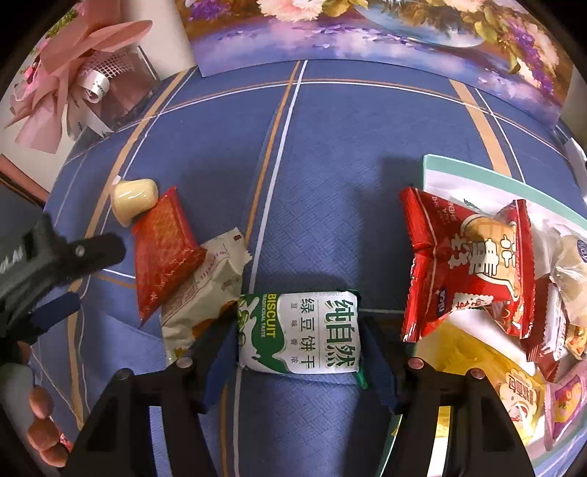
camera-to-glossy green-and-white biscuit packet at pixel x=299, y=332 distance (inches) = 4
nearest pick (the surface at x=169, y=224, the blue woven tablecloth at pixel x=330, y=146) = surface at x=169, y=224
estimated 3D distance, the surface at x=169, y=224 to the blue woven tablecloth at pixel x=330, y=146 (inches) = 5
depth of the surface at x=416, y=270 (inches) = 3
